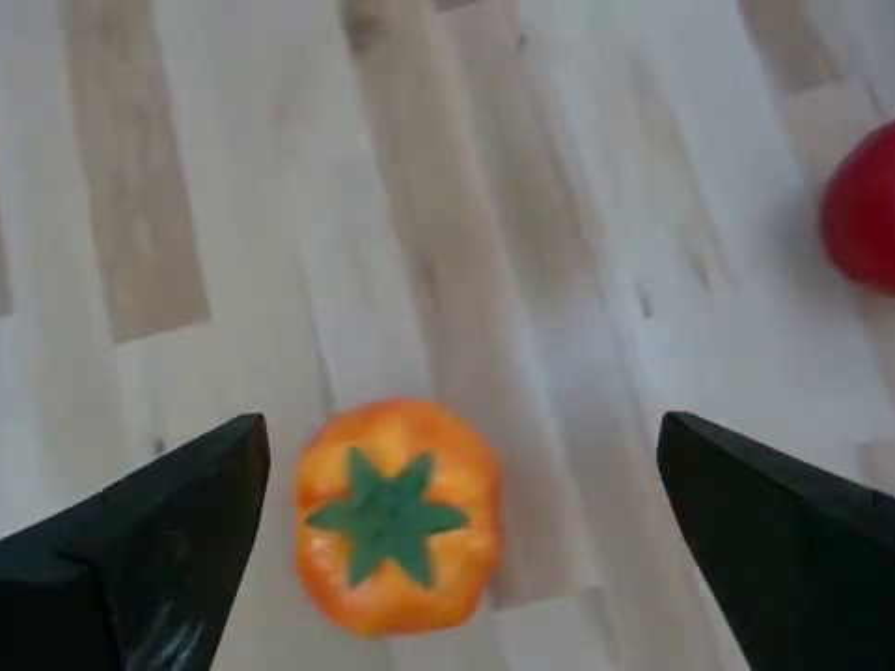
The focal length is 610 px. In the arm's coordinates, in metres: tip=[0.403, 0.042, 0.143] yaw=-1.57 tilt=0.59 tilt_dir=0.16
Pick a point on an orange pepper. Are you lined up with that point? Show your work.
Orange pepper: pixel (398, 513)
Going straight down, the gripper lands at: (469, 456)
Error right in the image ~ -0.022 m
Error up in the image ~ -0.017 m
Image right, in the arm's axes = (cos(yaw), sin(yaw)) = (cos(-1.57), sin(-1.57)) = (0.001, -1.000)
Image up, in the arm's axes = (-sin(yaw), cos(yaw)) = (1.000, 0.001)
Move = error right * image right + error up * image up = -0.022 * (0.001, -1.000) + (-0.017) * (1.000, 0.001) = (-0.017, 0.022) m
Goal = tip + move = (0.403, 0.042) + (-0.017, 0.022) = (0.386, 0.064) m
Distance to move = sqrt((-0.017)**2 + 0.022**2) = 0.028 m
Lined up (within 0.02 m)? 0.028 >= 0.02, so no
